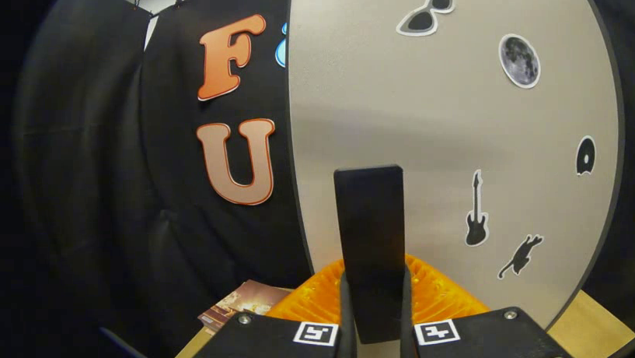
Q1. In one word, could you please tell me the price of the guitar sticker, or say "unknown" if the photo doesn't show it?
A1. Unknown

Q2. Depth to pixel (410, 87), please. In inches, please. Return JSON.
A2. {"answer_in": 5.5}

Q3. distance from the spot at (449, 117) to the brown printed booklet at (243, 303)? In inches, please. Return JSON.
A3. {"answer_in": 9.0}

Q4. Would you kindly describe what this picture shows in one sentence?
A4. A gripper with orange fingers and black-and-white markers is at a dark upright piece in front of a pale grey panel with stickers, beside black fabric bearing large orange letters.

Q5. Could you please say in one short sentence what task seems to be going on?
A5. The gripper seems to be reaching for or handling a dark, flat piece in front of a pale panel, perhaps to open or close it.

